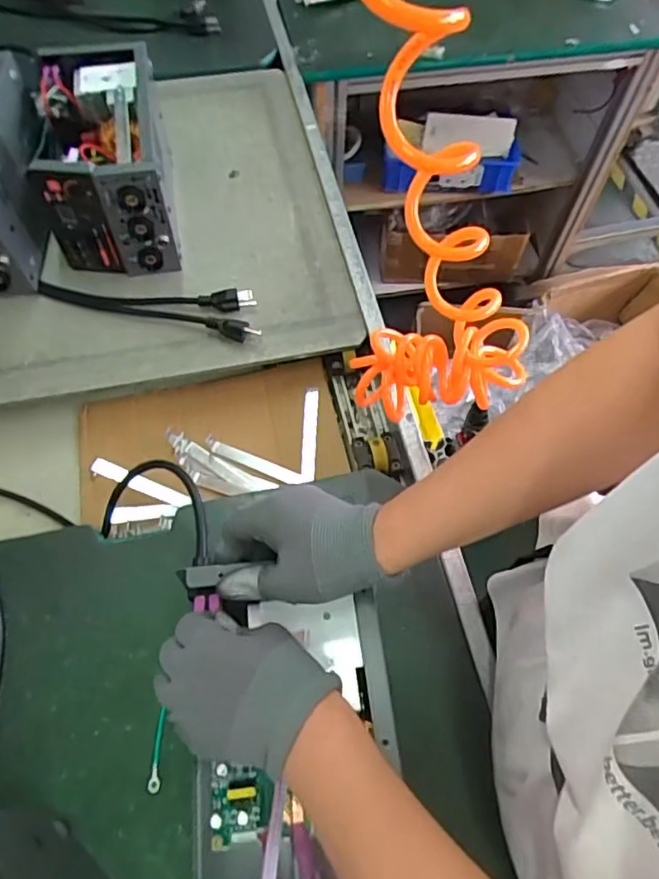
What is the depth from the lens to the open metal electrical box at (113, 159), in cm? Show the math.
Edges: (87, 47), (111, 273)
Physical span across the view ≈ 29.2 cm
Apparent span = √((111 - 87)² + (273 - 47)²) = 227 px
Focal length ≈ 600 px
Depth = focal length × physical span / apparent span = 600 × 29.2 / 227 = 77.2 cm
